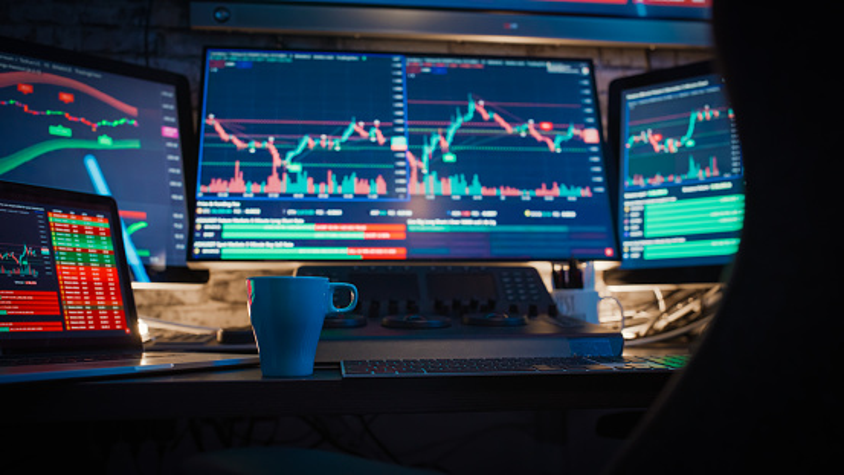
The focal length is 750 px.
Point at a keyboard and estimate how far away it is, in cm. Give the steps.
Location: (512, 367)
Endpoints: (341, 367), (686, 361)
Apparent size = √((686 - 341)² + (367 - 361)²) = 345 px
True size ≈ 34.6 cm
Depth = focal length × true size / apparent size = 750 × 34.6 / 345 = 75.2 cm
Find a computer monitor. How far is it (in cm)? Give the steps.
Location: (399, 158)
Endpoints: (200, 155), (603, 164)
Apparent size = √((603 - 200)² + (164 - 155)²) = 403 px
True size ≈ 68.5 cm
Depth = focal length × true size / apparent size = 750 × 68.5 / 403 = 127.5 cm
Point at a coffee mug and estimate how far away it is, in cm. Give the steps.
Location: (290, 319)
Endpoints: (269, 376), (307, 277)
Apparent size = √((307 - 269)² + (376 - 277)²) = 106 px
True size ≈ 10.8 cm
Depth = focal length × true size / apparent size = 750 × 10.8 / 106 = 76.4 cm
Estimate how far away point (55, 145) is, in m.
1.16
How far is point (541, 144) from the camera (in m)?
1.30
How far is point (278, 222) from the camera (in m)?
1.22
